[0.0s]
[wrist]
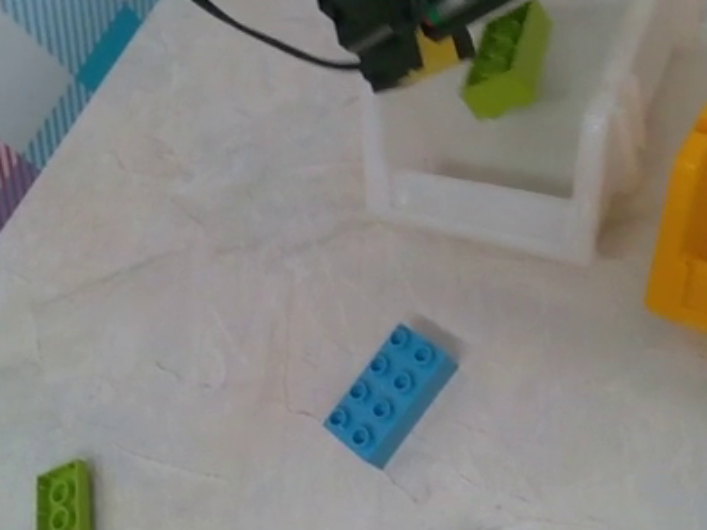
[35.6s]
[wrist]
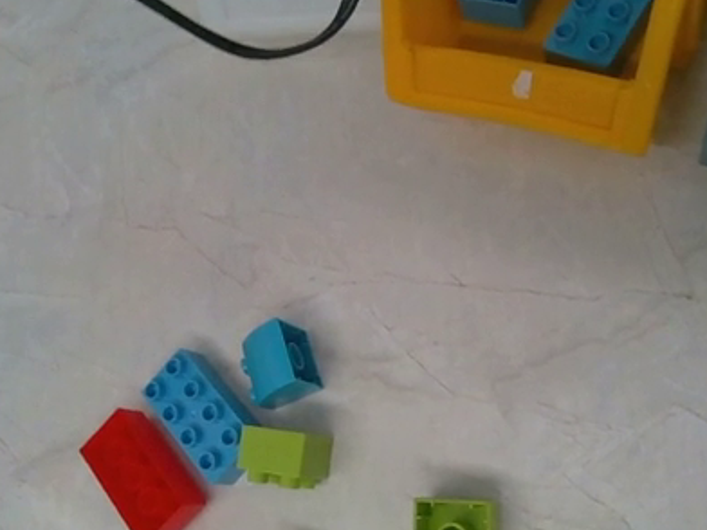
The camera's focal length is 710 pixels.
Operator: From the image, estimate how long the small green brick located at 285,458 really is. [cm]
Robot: 4.1
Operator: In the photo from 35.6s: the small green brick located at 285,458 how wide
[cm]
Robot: 2.4
